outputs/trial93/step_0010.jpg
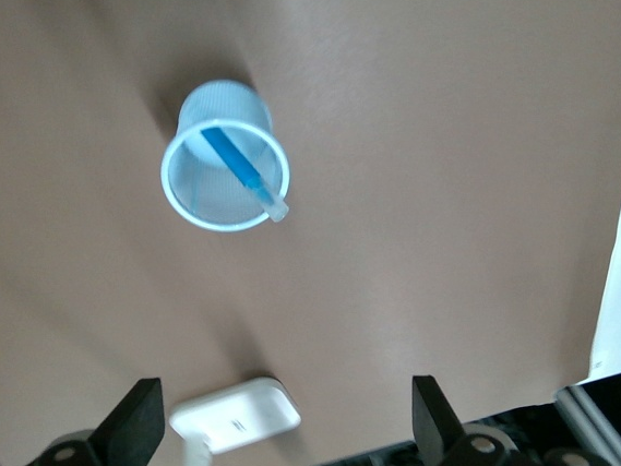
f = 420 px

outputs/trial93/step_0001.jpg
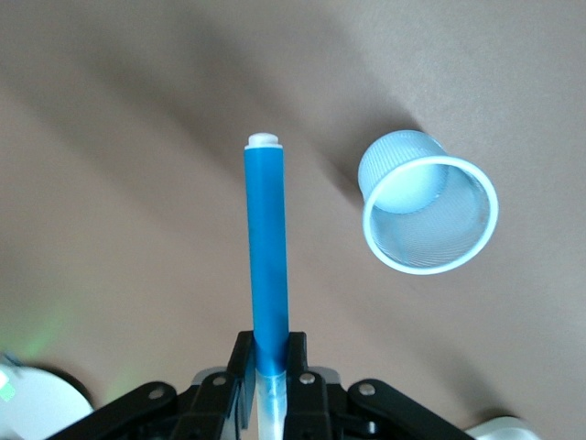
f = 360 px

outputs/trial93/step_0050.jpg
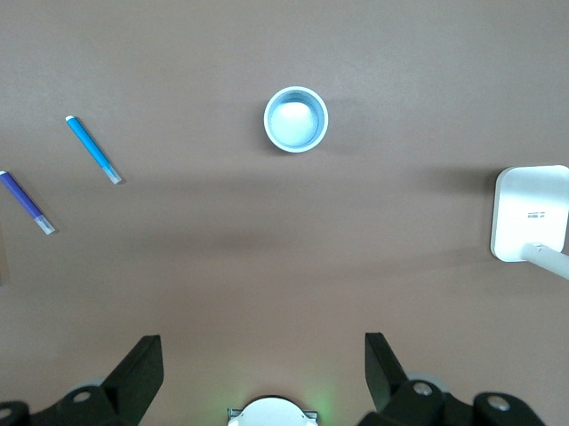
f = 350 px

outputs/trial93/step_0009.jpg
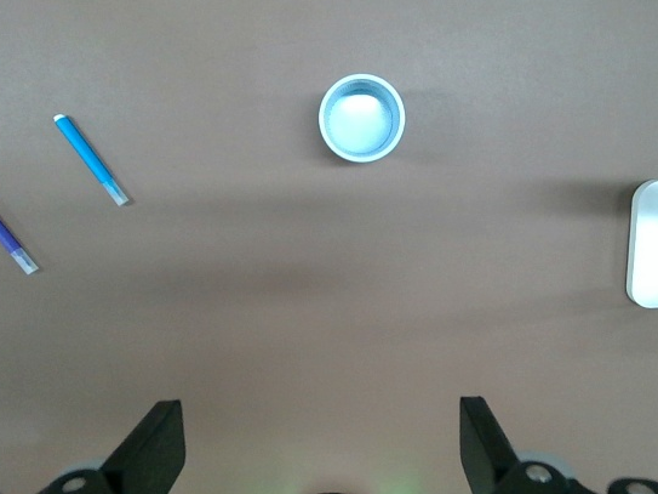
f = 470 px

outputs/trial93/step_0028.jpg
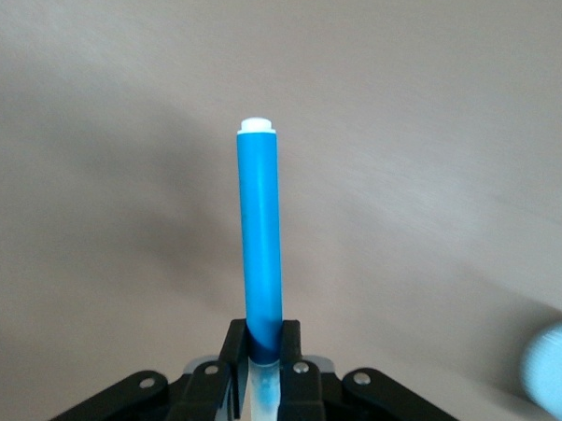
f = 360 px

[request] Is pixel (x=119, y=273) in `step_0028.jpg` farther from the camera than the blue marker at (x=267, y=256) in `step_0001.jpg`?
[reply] Yes.
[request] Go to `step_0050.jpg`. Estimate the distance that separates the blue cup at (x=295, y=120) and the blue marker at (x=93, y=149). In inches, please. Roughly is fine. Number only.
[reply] 13
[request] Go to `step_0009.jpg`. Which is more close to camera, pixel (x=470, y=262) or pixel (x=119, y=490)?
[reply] pixel (x=119, y=490)
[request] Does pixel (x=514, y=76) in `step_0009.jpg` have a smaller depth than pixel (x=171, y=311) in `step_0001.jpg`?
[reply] No.
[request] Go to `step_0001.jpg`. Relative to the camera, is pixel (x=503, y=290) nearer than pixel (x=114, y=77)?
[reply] No.
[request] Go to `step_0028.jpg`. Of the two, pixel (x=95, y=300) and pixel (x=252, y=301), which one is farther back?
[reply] pixel (x=95, y=300)
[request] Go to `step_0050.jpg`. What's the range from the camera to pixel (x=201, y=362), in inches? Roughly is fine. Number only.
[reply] 27
